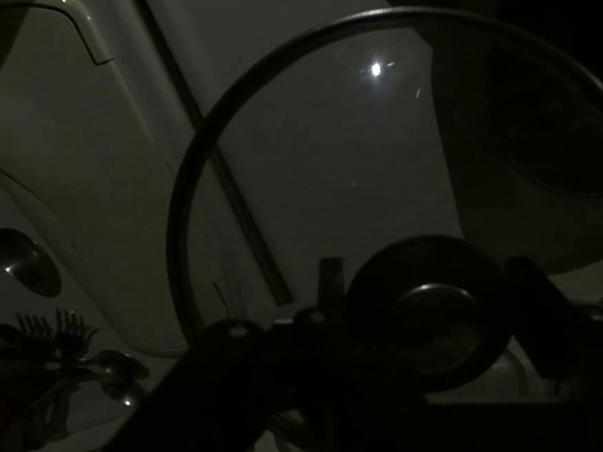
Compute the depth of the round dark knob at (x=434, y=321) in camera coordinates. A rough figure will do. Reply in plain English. The round dark knob at (x=434, y=321) appears at a camera distance of 15 cm.
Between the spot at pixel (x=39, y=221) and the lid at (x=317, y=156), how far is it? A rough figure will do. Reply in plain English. Going straight from the lid at (x=317, y=156) to the spot at pixel (x=39, y=221) covers 24 cm.
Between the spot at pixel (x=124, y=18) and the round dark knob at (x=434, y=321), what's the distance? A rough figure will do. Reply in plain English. distance from the spot at pixel (x=124, y=18) to the round dark knob at (x=434, y=321) is roughly 34 cm
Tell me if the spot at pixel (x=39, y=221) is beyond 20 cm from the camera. yes
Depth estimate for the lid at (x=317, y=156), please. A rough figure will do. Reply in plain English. The lid at (x=317, y=156) sits 43 cm from the camera.
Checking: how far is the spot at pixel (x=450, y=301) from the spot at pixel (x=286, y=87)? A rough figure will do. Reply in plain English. distance from the spot at pixel (x=450, y=301) to the spot at pixel (x=286, y=87) is roughly 30 cm
